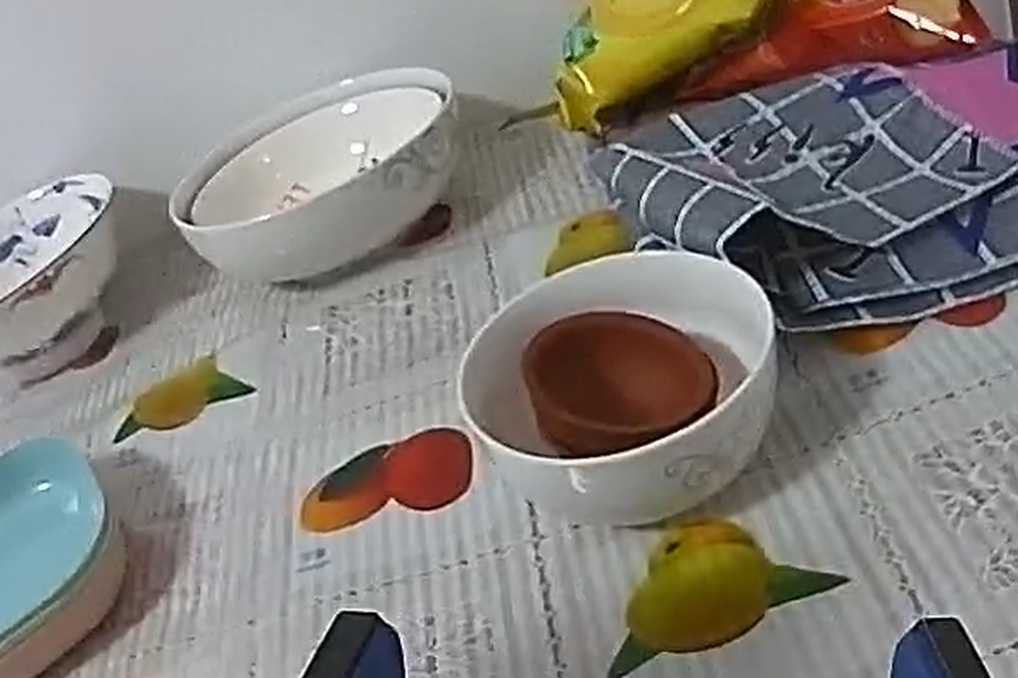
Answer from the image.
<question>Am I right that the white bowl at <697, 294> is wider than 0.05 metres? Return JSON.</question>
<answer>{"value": true}</answer>
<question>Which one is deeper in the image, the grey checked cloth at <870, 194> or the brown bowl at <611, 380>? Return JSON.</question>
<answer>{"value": "grey checked cloth"}</answer>
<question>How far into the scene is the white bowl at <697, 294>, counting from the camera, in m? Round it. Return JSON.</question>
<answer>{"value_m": 0.43}</answer>
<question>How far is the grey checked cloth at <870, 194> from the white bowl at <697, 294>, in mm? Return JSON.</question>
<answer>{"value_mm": 119}</answer>
